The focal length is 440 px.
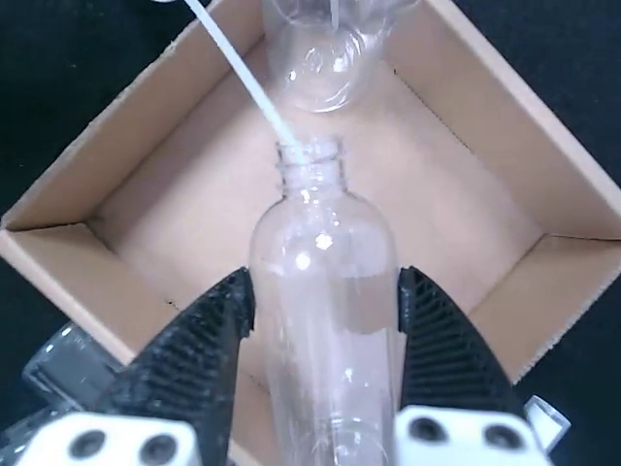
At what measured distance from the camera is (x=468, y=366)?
94mm

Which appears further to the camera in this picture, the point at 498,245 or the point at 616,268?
the point at 498,245

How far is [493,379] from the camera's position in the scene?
0.090 metres

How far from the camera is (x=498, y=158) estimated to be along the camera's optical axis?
7.00 inches

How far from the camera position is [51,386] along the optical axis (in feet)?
0.521

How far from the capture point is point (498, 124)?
15.9 cm

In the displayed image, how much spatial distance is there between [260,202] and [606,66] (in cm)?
16.5

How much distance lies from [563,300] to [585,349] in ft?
0.214

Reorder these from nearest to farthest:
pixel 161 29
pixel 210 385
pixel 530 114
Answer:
pixel 210 385 < pixel 530 114 < pixel 161 29

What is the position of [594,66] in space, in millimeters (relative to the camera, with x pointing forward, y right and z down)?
(195, 129, -71)

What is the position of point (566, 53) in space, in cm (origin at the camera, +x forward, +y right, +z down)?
(19.4, 11.5, -7.6)

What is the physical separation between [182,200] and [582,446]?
0.215 meters

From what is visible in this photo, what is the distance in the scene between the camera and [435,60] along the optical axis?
158 mm

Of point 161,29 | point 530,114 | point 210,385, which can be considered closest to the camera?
point 210,385

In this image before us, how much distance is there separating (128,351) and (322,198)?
8.0 cm

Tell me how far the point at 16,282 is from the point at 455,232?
186 millimetres

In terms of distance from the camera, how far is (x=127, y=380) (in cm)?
9.1

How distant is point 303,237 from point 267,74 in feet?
0.299

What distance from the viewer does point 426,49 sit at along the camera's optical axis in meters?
0.157

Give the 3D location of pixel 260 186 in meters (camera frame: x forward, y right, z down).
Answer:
(0.186, -0.019, -0.017)

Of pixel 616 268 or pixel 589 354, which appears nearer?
pixel 616 268

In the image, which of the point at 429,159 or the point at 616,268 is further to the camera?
the point at 429,159

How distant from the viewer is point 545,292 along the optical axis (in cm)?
16.7
